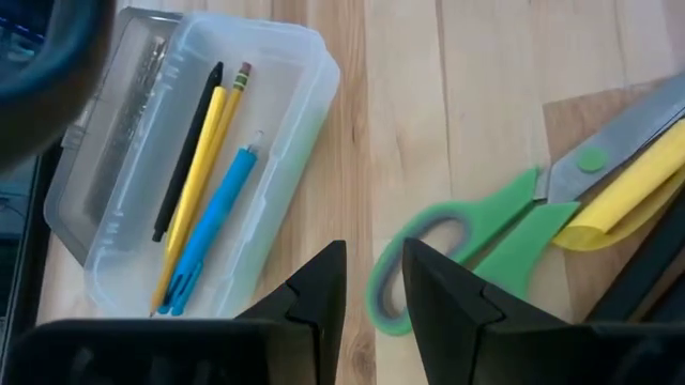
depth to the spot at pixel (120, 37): 328 mm
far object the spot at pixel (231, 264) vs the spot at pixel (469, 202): the spot at pixel (231, 264)
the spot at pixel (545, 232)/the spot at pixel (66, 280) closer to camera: the spot at pixel (545, 232)
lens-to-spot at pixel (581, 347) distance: 36 mm
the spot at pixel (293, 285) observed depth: 73 mm
